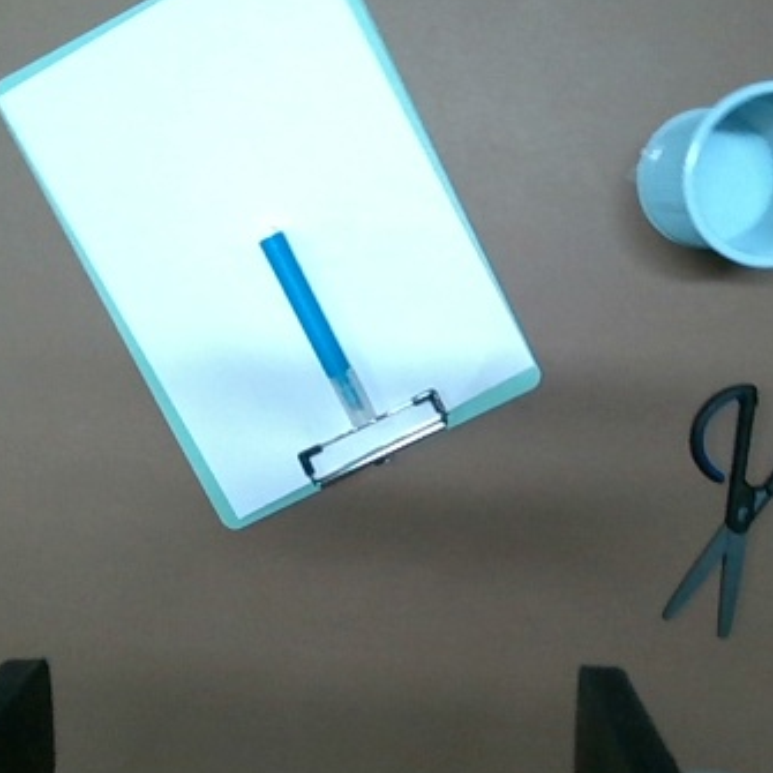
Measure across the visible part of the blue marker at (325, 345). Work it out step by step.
True span ≈ 12.6 cm
Edges: (270, 238), (365, 422)
Apparent span = sqrt((365 - 270)^2 + (422 - 238)^2) = 207 px
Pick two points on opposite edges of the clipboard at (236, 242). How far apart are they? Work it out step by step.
True span ≈ 22.1 cm
Edges: (108, 307), (432, 145)
Apparent span = sqrt((432 - 108)^2 + (307 - 145)^2) = 362 px
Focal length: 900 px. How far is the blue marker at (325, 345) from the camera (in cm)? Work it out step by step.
Depth = focal length * true span / apparent span = 900 * 12.6 / 207 = 54.8 cm
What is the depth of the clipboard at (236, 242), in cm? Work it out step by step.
Depth = focal length * true span / apparent span = 900 * 22.1 / 362 = 54.9 cm
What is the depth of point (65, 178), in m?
0.541
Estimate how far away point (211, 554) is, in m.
0.575
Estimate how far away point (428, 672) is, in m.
0.582
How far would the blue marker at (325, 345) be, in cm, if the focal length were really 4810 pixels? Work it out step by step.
Depth = focal length * true span / apparent span = 4810 * 12.6 / 207 = 292.8 cm
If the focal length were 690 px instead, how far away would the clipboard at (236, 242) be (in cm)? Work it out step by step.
Depth = focal length * true span / apparent span = 690 * 22.1 / 362 = 42.1 cm
